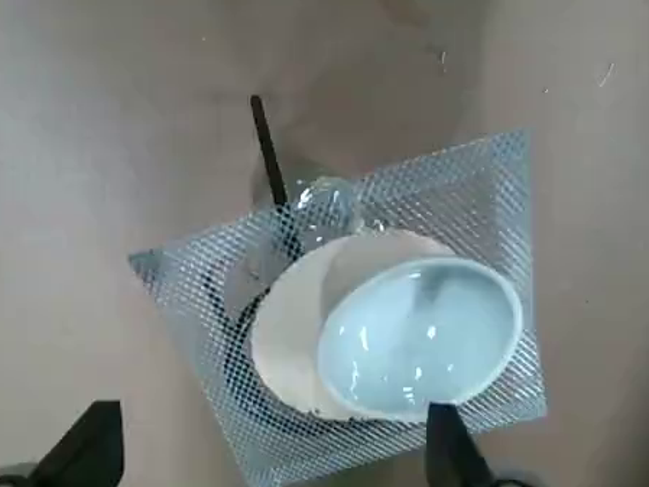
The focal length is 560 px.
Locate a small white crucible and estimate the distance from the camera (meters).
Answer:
(405, 333), 0.177 meters

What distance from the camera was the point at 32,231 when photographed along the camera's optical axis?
294 mm

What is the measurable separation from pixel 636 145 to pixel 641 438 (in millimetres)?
282

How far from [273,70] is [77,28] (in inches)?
3.65

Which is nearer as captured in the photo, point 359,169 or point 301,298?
point 301,298

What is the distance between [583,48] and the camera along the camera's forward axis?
0.301 m

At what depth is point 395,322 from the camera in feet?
0.575

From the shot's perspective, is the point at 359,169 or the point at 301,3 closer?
the point at 301,3

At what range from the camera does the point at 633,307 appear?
1.334 feet

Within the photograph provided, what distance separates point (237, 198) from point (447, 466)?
0.216 meters

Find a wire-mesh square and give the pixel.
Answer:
[204, 298]

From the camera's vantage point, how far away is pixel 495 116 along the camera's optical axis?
0.312 metres

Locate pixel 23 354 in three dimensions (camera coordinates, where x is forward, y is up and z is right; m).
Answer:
(0.331, -0.067, -0.181)

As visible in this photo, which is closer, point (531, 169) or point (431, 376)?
point (431, 376)

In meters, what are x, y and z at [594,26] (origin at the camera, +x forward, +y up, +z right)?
(0.297, 0.115, 0.143)

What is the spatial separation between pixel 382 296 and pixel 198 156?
0.159 meters

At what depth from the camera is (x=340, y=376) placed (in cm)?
18.0

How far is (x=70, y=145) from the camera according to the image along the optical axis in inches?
10.85

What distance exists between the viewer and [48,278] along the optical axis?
30.9 cm
